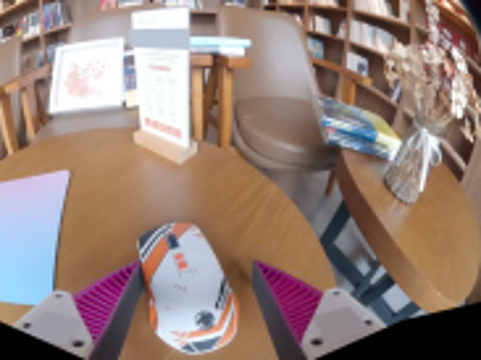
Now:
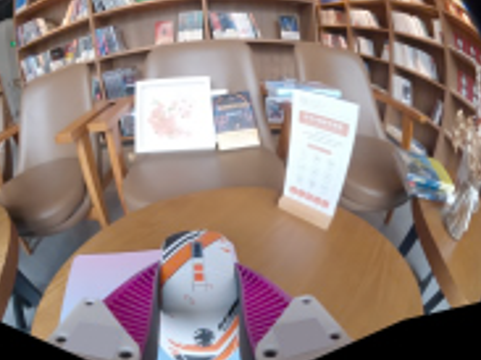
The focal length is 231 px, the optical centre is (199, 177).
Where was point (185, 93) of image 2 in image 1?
[99, 54]
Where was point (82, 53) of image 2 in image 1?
[30, 29]
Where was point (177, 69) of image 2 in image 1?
[96, 33]
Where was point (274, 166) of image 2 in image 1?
hidden
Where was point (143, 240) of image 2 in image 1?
[8, 175]
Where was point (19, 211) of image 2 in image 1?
out of view
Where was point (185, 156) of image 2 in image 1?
[91, 113]
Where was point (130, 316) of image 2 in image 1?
on the gripper
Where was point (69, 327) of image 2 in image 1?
on the gripper
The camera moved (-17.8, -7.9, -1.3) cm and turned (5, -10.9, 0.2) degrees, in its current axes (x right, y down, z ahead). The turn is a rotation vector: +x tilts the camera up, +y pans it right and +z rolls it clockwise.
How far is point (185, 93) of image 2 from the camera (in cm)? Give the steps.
In image 1: (99, 54)
Lens distortion: too large to triangulate
Depth ≈ 82.4 cm
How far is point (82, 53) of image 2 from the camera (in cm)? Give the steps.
In image 1: (30, 29)
Lens distortion: too large to triangulate
Depth ≈ 147.1 cm
